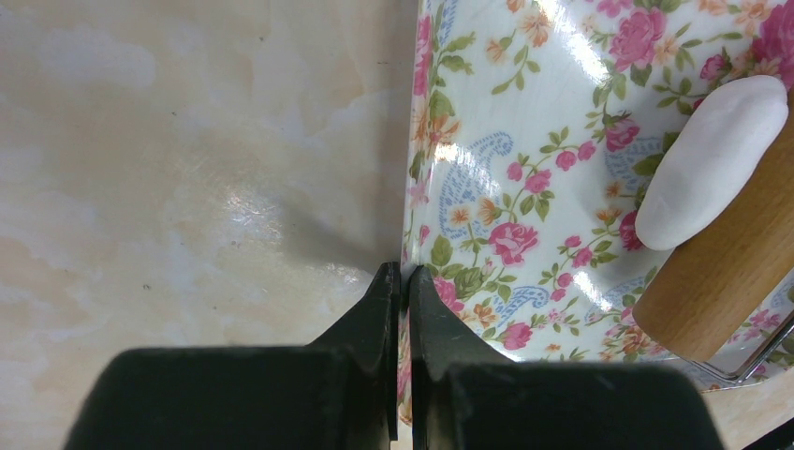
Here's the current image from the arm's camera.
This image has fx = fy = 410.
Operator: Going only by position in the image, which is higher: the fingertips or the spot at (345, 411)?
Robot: the fingertips
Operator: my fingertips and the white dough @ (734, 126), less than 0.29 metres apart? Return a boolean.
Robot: true
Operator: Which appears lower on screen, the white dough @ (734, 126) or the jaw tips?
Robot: the jaw tips
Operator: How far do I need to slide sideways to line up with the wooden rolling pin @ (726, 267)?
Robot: right: 108 millimetres
